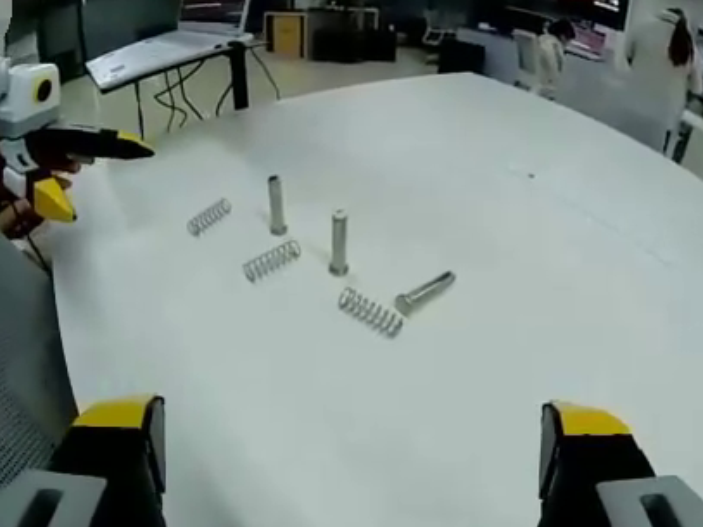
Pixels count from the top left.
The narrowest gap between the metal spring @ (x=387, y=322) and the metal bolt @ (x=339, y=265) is 1.8cm.
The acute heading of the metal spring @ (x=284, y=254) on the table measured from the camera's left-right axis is 44 degrees.
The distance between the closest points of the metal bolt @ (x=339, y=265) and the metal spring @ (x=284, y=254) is 3.8cm.
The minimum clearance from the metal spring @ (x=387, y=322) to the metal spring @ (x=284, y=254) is 6.0cm.
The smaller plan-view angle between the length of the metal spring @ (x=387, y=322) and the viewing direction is 57 degrees.
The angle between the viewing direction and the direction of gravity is 48 degrees.
